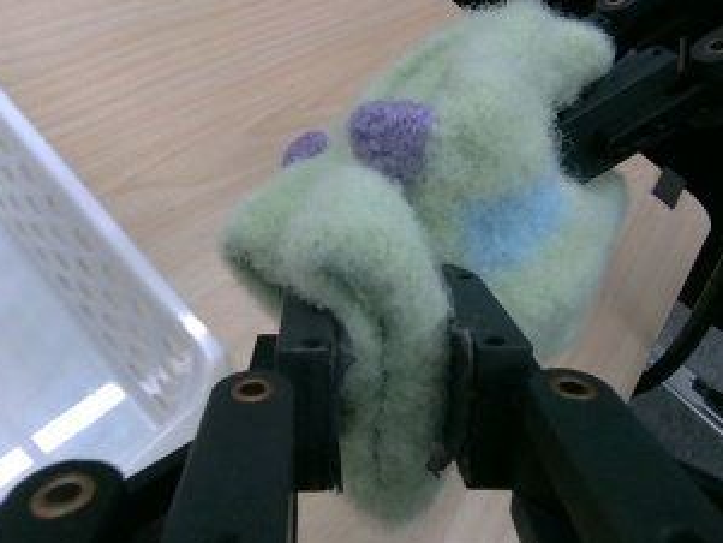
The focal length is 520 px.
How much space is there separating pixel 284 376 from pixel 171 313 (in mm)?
80

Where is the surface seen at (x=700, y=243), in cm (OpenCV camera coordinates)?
(24.6, -2.0, 38.8)

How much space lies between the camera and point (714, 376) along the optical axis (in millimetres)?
1197

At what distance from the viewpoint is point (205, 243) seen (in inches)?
9.85

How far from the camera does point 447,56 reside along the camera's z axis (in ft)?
0.344

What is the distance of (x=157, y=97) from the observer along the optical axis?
287 mm

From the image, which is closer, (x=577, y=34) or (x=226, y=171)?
(x=577, y=34)

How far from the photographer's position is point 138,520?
6.1 cm

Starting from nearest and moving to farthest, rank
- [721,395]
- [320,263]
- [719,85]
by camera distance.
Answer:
[320,263]
[719,85]
[721,395]

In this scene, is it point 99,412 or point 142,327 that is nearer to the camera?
point 142,327

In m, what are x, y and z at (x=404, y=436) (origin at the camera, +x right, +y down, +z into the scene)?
(0.007, 0.028, 0.088)

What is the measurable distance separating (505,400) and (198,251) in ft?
0.661

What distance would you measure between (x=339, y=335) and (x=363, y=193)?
0.075 feet

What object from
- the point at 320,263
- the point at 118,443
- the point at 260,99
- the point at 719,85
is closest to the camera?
the point at 320,263

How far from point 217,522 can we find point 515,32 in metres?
0.132

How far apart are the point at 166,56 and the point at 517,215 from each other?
280mm

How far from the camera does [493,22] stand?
0.448 feet

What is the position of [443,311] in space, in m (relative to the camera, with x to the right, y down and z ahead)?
(0.013, 0.006, 0.084)

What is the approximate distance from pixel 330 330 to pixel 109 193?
0.209 metres

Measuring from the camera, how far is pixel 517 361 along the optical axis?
7.2 cm

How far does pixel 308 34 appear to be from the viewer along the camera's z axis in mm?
366

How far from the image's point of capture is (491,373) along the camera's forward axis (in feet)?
0.238

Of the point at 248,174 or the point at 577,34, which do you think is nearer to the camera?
the point at 577,34
